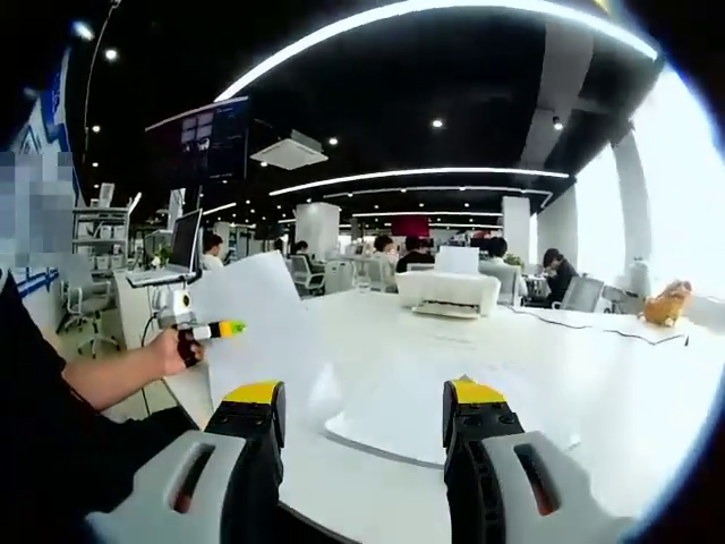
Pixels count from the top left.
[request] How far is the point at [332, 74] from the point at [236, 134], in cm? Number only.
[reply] 204.1
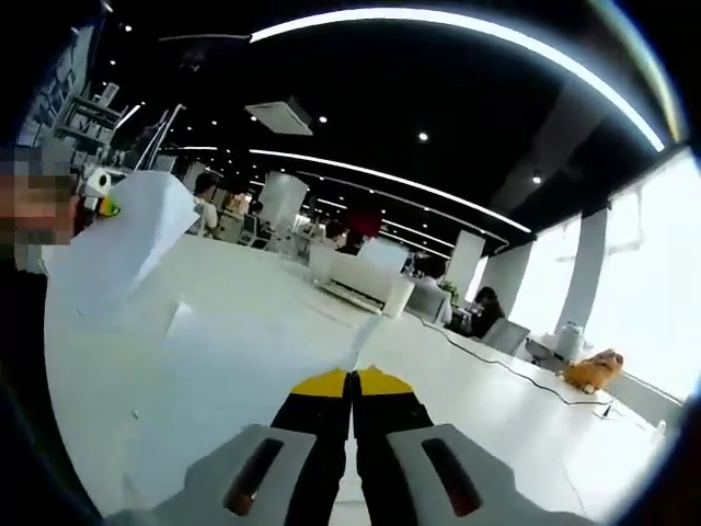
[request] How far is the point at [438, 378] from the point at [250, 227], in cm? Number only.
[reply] 385.5
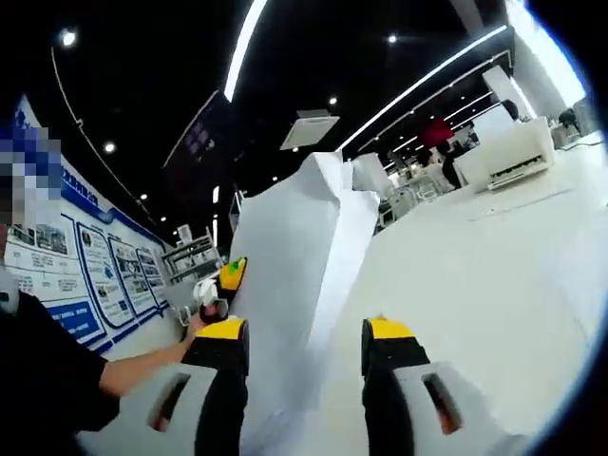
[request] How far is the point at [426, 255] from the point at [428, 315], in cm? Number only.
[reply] 19.0
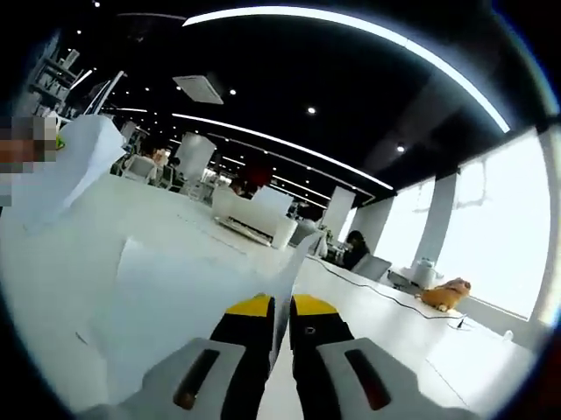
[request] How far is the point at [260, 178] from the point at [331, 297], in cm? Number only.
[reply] 303.6
